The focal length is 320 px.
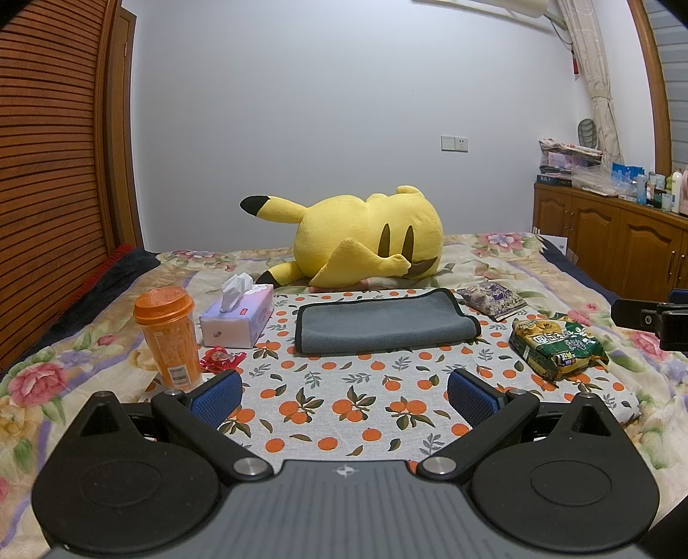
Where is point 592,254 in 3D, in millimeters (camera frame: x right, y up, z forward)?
(1284, 230, 1305)

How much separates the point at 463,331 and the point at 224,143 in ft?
5.62

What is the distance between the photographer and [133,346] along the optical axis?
0.51 meters

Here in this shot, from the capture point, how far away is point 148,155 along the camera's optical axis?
1.57 meters

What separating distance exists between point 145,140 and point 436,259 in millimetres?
1885

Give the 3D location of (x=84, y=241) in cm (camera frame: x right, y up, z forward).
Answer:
(-74.5, 16.1, 66.7)

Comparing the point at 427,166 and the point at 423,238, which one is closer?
the point at 423,238

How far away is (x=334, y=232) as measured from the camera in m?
0.75

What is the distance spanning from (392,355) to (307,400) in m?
0.16

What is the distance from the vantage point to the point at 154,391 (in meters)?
0.38

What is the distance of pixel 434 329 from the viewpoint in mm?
503

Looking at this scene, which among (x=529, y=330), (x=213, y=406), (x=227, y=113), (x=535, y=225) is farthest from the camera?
(x=535, y=225)

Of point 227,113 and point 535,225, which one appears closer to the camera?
point 227,113

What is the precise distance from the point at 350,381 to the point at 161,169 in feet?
6.20

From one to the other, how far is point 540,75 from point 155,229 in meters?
2.77

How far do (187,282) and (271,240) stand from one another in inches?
42.59

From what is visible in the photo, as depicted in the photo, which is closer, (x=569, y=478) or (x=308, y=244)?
(x=569, y=478)

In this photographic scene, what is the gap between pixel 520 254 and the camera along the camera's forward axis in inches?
39.57

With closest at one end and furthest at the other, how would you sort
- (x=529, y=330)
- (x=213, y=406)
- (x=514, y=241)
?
(x=213, y=406), (x=529, y=330), (x=514, y=241)

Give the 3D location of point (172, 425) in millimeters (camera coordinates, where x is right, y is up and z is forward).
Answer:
(-48, -35, 73)

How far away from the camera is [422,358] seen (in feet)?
1.53

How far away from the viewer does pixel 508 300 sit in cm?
60.1

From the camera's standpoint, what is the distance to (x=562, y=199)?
1500 mm
